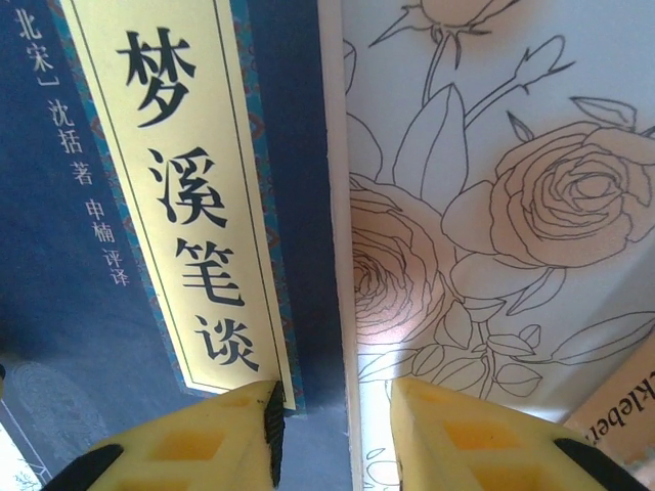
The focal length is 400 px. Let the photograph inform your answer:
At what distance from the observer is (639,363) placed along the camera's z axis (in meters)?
0.073

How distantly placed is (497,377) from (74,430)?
0.132m

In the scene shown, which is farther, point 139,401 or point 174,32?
point 139,401

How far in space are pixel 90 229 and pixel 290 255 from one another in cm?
4.5

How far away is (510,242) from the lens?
0.072 metres

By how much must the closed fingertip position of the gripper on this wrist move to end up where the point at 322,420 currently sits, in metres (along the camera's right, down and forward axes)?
(-0.003, 0.008, 0.005)

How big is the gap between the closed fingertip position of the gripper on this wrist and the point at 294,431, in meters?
0.018

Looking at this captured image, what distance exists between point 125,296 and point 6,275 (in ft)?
0.114

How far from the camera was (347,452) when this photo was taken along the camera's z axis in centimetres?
10.3

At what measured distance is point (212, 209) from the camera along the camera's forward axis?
7.6cm

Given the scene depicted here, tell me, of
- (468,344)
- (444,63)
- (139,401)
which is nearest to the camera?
(444,63)

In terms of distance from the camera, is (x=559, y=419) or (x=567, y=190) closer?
(x=567, y=190)

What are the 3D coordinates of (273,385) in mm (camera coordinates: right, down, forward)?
(-12, 30, 86)

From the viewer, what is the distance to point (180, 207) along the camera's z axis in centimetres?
7.7

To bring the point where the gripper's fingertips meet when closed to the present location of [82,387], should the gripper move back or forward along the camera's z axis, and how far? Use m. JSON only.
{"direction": "forward", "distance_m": 0.023}

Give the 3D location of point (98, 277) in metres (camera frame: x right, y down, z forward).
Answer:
(-0.054, 0.008, 0.092)

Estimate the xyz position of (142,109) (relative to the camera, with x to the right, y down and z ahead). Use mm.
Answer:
(-33, -24, 69)

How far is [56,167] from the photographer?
0.261ft

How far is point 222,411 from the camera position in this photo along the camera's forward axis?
0.074 m

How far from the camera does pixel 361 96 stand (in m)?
0.067

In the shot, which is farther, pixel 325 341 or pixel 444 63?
pixel 325 341

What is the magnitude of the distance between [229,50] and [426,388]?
0.240 ft

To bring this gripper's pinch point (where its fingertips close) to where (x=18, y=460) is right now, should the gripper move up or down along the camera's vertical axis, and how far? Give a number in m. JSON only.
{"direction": "down", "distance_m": 0.047}

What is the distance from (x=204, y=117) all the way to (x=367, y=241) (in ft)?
0.124

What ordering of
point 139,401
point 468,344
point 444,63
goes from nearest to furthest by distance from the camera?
point 444,63
point 468,344
point 139,401

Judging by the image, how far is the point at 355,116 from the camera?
0.225ft

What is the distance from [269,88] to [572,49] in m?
0.045
